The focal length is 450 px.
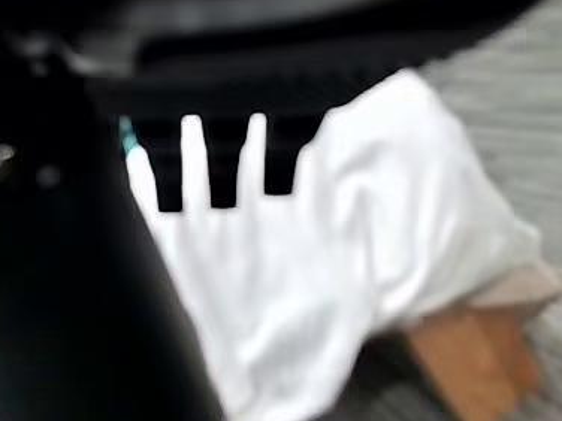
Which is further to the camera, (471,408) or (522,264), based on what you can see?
(471,408)

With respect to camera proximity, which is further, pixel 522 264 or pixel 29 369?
pixel 522 264

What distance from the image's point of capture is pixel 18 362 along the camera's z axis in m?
0.066

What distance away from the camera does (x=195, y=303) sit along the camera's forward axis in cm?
47.3

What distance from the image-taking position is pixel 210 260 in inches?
18.67

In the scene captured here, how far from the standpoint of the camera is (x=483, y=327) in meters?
0.674

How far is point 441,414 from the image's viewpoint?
2.775 ft

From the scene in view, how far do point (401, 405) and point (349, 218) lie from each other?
0.575m

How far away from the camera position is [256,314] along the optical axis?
0.487m

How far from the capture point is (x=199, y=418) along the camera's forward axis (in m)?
0.086

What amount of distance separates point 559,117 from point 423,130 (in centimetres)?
103.7

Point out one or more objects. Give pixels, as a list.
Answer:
- wooden bed leg (477,362)

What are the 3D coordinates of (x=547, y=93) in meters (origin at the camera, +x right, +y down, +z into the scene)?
(0.787, -0.350, 1.451)

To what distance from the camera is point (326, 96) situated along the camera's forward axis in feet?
0.228

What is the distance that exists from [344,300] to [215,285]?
0.140m

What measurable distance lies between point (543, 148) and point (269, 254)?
1073 mm

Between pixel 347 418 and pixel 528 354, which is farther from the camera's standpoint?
pixel 347 418

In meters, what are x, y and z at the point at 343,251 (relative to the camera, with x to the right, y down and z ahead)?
(0.065, 0.044, 0.495)
